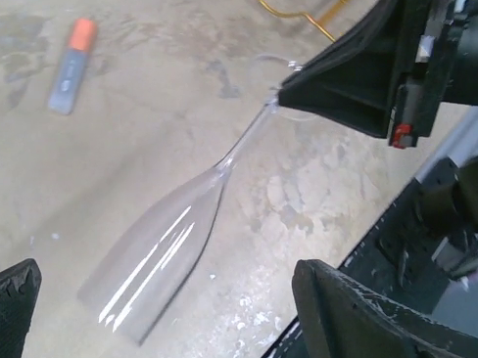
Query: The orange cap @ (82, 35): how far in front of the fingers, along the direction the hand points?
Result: Around 0.358 meters.
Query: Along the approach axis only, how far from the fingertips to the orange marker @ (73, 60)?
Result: Around 0.329 meters.
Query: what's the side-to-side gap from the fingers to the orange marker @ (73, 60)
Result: Left: 0.124 meters.
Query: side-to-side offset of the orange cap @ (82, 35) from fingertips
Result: Left: 0.117 meters.
